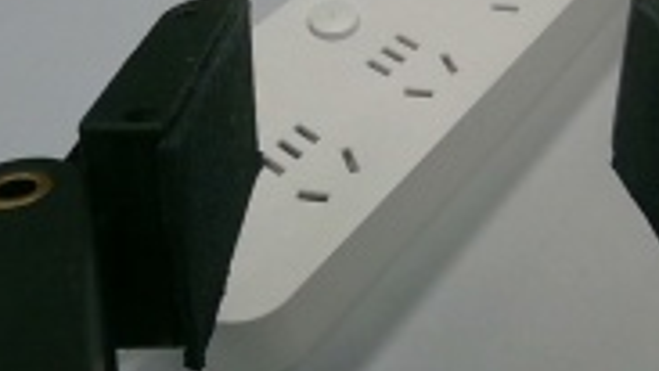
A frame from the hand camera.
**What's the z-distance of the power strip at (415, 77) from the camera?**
~8.4 in

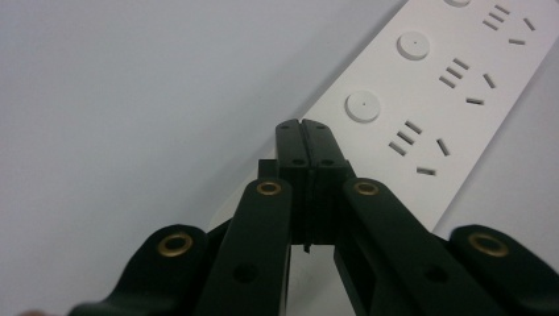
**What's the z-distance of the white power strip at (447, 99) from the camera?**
~5.0 in

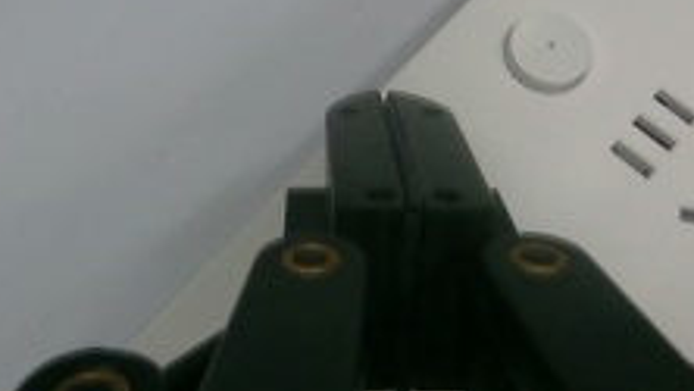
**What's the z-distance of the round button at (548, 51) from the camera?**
~4.6 in

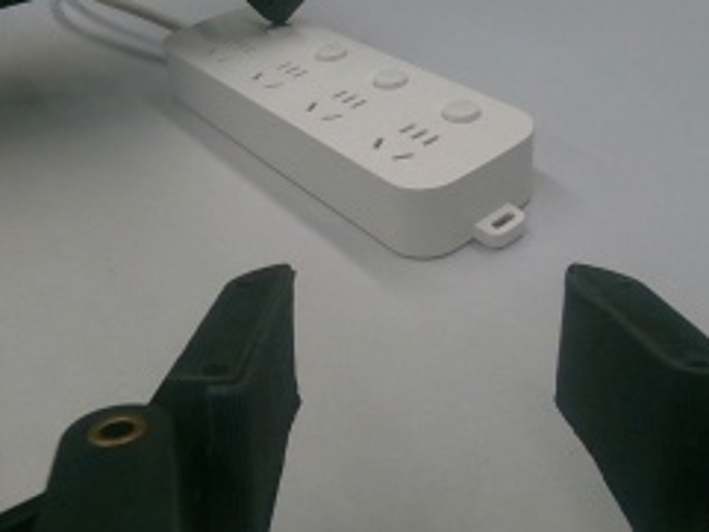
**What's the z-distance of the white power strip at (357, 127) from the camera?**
~9.7 in

